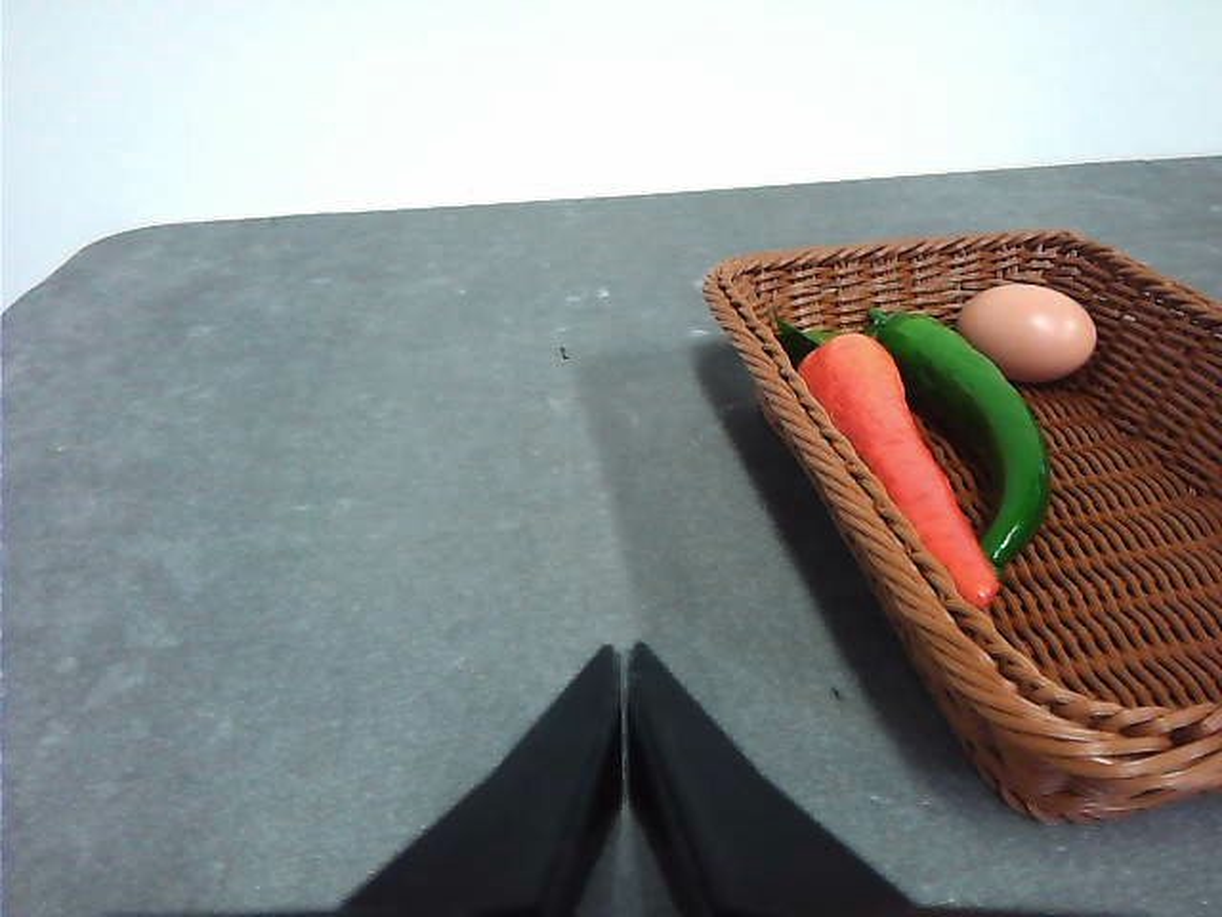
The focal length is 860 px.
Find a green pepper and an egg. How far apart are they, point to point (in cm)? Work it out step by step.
Green pepper: pixel (957, 386), depth ~ 35.7 cm
Egg: pixel (1028, 325), depth ~ 38.8 cm
Gap across the image ~ 5.2 cm
Depth gap = 38.8 - 35.7 = 3.1 cm
Straight-line distance = sqrt(gap across the image**2 + depth gap**2) = sqrt(5.2**2 + 3.1**2) = 6.1 cm
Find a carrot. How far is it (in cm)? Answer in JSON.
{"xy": [850, 373], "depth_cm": 34.6}
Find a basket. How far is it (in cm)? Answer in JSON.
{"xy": [1051, 734], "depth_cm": 18.2}
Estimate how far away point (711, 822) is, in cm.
7.7
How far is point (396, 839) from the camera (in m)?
0.236
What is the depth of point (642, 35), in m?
0.677
